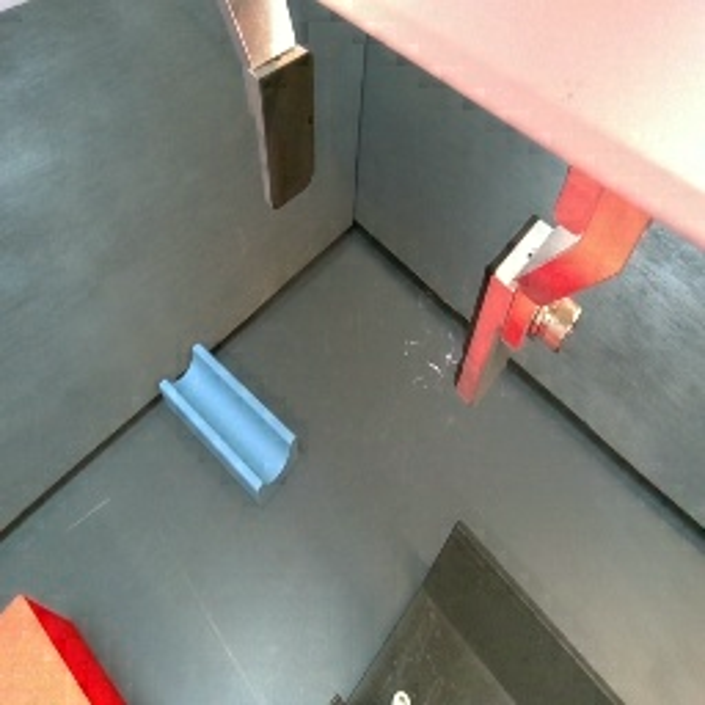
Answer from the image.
**Question:** Point (72, 488) is how far from the camera? Report lengths in mm. A rough figure will do.
**Answer:** 298

**Question:** Estimate the depth separation of point (389, 67) relative to point (28, 103). Report lengths in mm. A rough figure will do.
**Answer:** 111

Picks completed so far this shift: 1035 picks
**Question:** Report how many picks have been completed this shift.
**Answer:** 1035 picks

**Question:** Let me know the depth of the floor at (221, 513). Report lengths in mm. A rough figure will do.
**Answer:** 290

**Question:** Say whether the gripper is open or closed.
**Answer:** It is open.

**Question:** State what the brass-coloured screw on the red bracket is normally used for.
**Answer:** It is normally used to fasten parts together.

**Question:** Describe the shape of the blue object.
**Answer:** It is an elongated block with a rounded groove running along its length.

